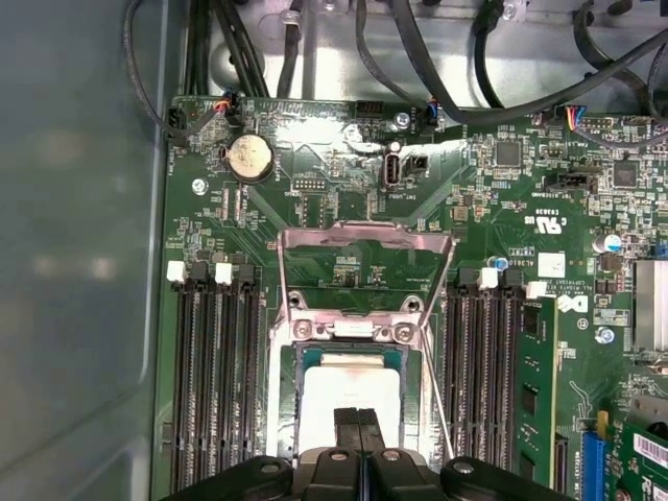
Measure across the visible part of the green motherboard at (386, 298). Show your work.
Physical size: about 22.5 cm
Edge pixels: (162, 297), (636, 300)
Apparent size = sqrt((636 - 162)^2 + (300 - 297)^2) = 474 px
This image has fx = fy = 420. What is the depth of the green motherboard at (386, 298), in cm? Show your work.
Distance = focal length * physical size / apparent size = 420 * 22.5 / 474 = 19.9 cm
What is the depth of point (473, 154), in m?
0.198
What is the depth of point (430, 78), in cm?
15.6
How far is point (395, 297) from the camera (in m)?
0.195
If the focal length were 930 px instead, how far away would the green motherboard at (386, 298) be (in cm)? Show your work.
Distance = focal length * physical size / apparent size = 930 * 22.5 / 474 = 44.1 cm
